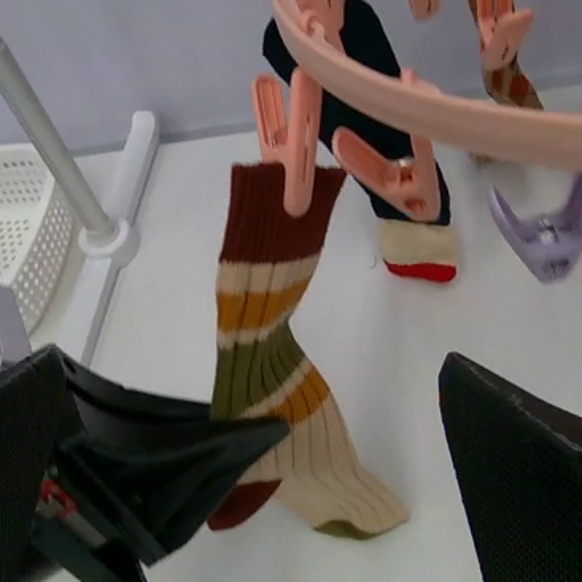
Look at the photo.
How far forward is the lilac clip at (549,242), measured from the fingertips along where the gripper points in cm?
5.9 cm.
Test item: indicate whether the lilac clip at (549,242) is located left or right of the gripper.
Right.
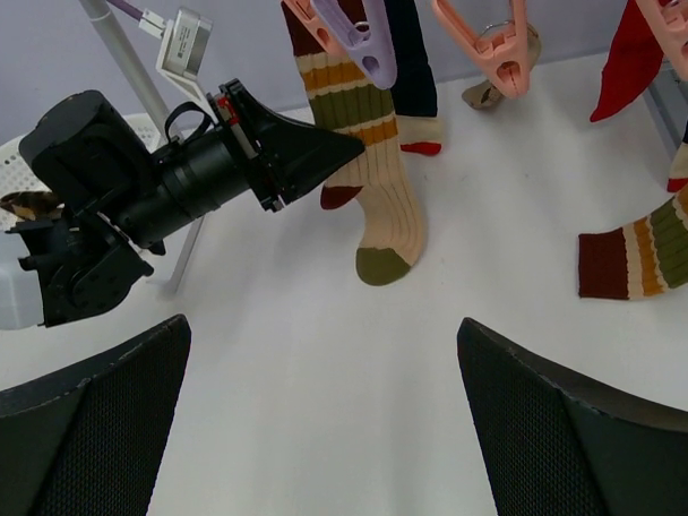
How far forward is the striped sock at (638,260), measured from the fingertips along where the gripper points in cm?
17.6 cm.
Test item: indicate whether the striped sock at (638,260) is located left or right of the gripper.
Right.
